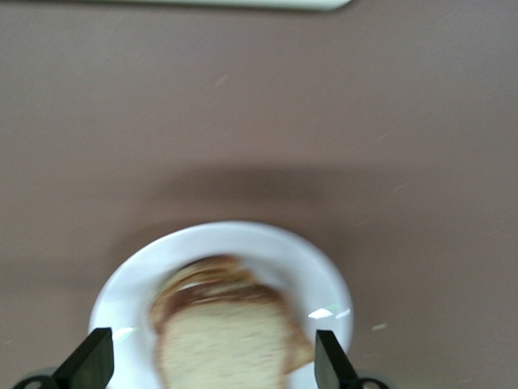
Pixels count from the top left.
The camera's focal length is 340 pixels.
(1) in gripper frame, up/down to the white plate at (221, 248)? Use a full sentence.
Solution: The tool-frame vertical offset from the gripper line to the white plate at (221, 248) comes out to 17 mm up.
(2) How far ahead along the tool axis is the white plate at (221, 248) from the TCP? Use a full sentence.
Solution: Only counting the approach direction, the white plate at (221, 248) is forward of the fingertip plane by 120 mm.
